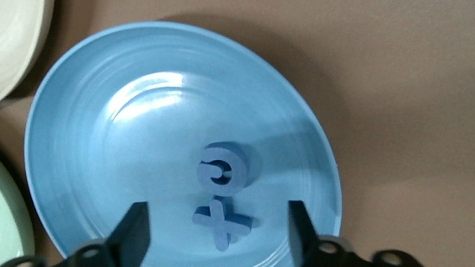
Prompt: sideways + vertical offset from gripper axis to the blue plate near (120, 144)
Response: Left by 6.9 cm and up by 2.0 cm

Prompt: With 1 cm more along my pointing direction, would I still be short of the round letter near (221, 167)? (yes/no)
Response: Yes

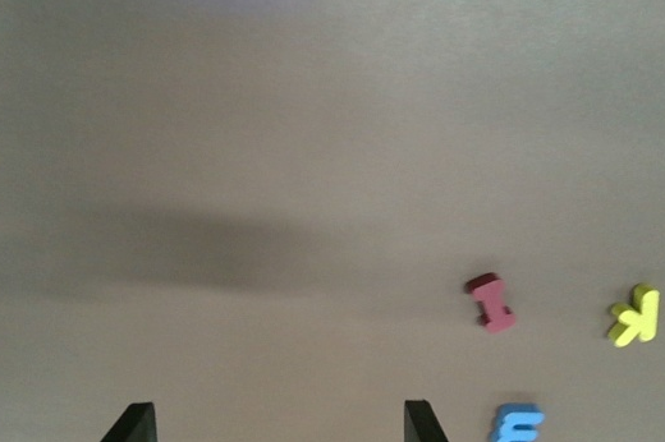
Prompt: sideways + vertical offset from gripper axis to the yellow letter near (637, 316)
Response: Right by 18.6 cm and up by 0.4 cm

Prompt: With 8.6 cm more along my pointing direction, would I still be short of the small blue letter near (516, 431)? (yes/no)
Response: Yes

